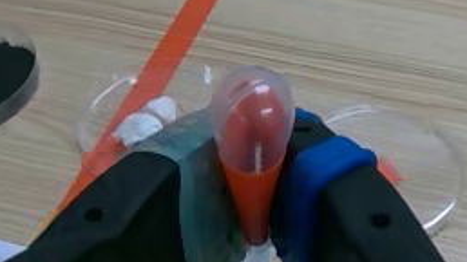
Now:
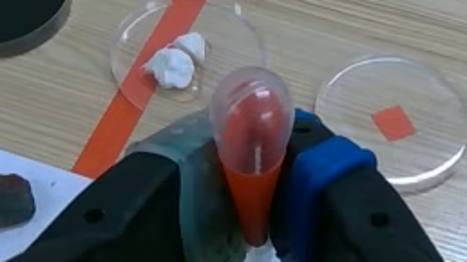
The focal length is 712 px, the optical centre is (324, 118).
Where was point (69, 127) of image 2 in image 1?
[33, 202]
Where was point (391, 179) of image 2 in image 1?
hidden
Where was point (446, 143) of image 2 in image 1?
[437, 193]
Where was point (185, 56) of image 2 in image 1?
[155, 121]
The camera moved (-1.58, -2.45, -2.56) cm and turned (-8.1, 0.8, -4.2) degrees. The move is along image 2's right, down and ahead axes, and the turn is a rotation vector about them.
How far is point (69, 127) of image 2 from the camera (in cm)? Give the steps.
In image 1: (33, 202)
Lens distortion: small
Without the rotation = (33, 202) rotated by (8.1, -0.8, 4.2) degrees = (21, 79)
Disparity in x = 21 - 69 = -48 px
Pixels from centre = 21 - 324 = -303 px
Depth = (focal length · move right - pixels from centre · move ahead) / disparity = (712 · (-1.58) - (-303) · (-2.56)) / (-48) = (-1124.96 - 775.68) / (-48) = -1900.64 / (-48) = 39.6 cm
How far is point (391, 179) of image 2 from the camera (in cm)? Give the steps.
In image 1: hidden, so can't triangulate
Depth ≈ 38.9 cm
